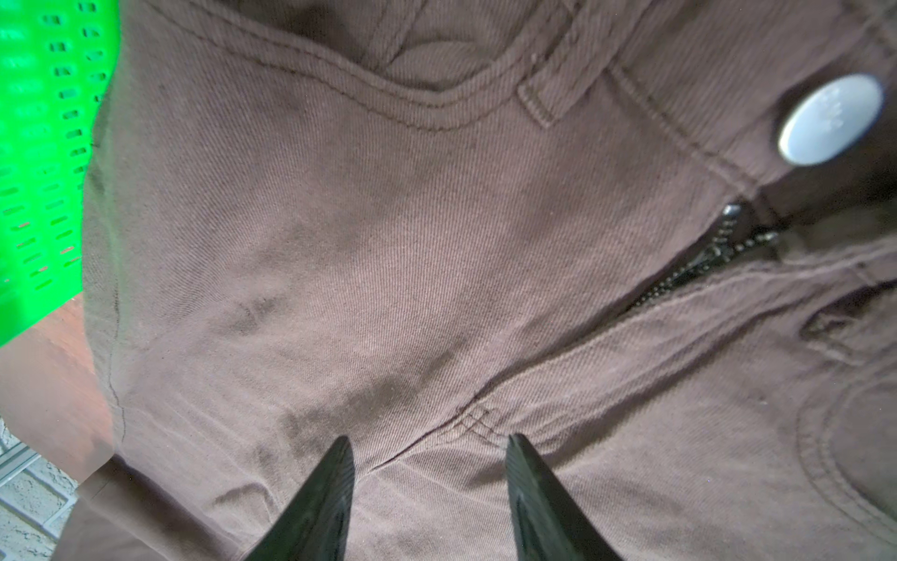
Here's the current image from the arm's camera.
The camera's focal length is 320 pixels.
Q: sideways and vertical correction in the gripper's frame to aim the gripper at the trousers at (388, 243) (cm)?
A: Left: 1.7 centimetres, up: 3.7 centimetres.
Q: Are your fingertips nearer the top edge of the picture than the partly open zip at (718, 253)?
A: No.
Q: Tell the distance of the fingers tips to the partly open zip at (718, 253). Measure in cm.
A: 10.6 centimetres.
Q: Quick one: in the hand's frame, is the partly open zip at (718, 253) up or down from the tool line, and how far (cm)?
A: Up: 4.9 centimetres.
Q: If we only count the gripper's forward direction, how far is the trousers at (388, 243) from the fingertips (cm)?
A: 6.6 centimetres.
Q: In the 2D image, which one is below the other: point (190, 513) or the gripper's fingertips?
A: Point (190, 513).
